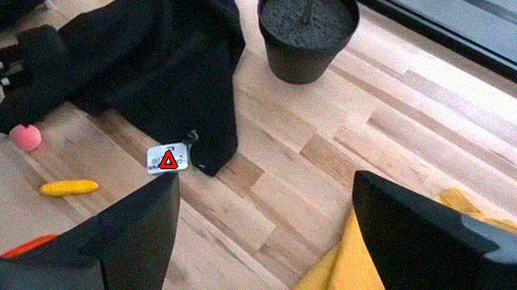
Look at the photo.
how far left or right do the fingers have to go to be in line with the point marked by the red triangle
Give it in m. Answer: left by 0.096
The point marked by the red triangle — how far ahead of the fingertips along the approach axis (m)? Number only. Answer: 0.290
